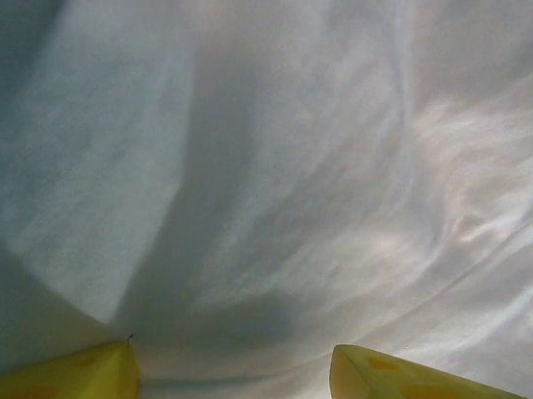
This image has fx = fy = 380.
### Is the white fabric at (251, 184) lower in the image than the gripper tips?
no

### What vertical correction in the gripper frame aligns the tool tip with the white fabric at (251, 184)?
3.8 centimeters up

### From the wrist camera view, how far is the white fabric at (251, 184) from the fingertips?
4.6 centimeters

